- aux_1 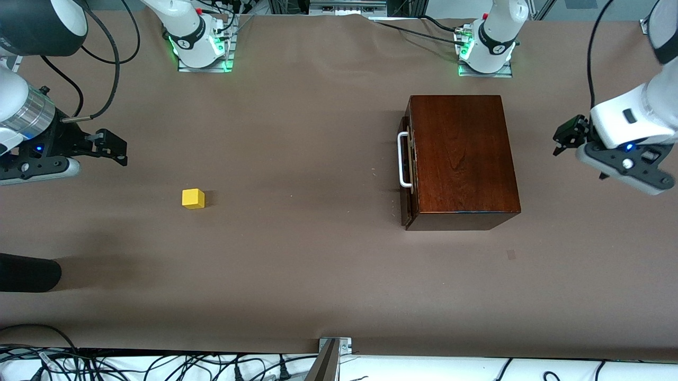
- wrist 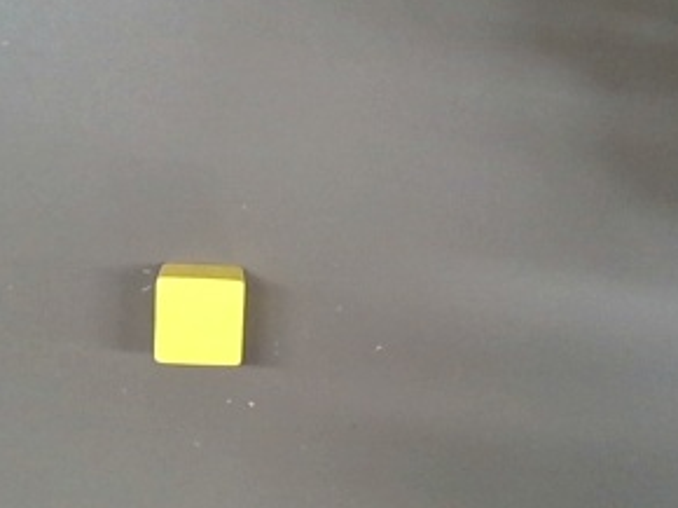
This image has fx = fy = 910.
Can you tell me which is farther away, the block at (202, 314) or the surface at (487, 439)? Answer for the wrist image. the surface at (487, 439)
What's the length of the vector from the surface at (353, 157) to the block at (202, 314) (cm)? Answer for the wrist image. 13.4 centimeters
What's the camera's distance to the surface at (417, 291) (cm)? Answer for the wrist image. 56.9 centimeters
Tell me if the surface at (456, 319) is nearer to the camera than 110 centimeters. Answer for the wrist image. yes
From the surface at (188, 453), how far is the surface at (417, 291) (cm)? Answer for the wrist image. 17.6 centimeters
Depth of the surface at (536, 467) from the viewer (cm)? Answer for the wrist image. 59.5 centimeters
